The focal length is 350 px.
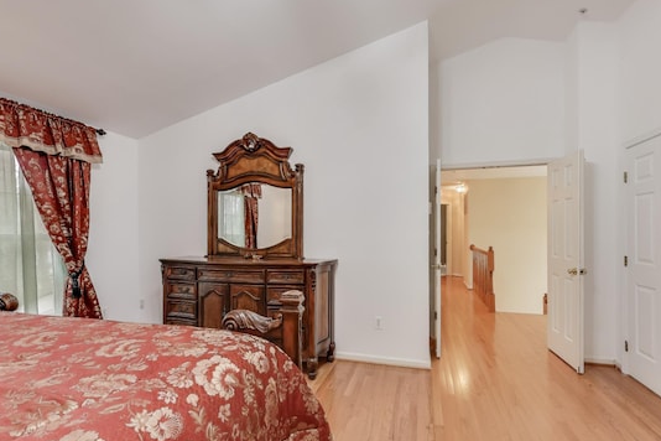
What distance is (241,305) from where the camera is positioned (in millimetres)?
3106

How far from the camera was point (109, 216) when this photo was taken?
12.3ft

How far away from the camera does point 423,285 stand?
10.2 ft

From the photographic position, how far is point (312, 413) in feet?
4.36

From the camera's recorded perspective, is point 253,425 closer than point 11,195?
Yes

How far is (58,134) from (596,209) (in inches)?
192

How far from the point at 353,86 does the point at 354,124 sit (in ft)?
1.20

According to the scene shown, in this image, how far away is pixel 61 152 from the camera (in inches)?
124

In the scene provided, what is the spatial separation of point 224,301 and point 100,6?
230cm

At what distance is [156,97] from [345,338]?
2884 millimetres

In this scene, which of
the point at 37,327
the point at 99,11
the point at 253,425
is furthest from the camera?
the point at 99,11

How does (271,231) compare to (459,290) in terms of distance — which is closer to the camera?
(271,231)

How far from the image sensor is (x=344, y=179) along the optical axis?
11.1 ft

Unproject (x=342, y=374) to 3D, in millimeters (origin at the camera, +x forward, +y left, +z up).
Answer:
(2933, -103, -1307)

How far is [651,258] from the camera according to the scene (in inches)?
104

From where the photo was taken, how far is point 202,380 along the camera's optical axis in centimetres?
92

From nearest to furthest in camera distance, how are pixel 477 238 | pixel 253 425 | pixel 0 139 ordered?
pixel 253 425
pixel 0 139
pixel 477 238

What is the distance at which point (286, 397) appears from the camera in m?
1.23

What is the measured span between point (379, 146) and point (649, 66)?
2.18m

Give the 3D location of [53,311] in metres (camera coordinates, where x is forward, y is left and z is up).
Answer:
(3.17, 2.47, -0.82)

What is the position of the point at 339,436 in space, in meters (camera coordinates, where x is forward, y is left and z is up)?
(1.99, -0.06, -1.25)

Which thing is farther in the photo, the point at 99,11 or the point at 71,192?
the point at 71,192

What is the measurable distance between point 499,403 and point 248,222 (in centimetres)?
269
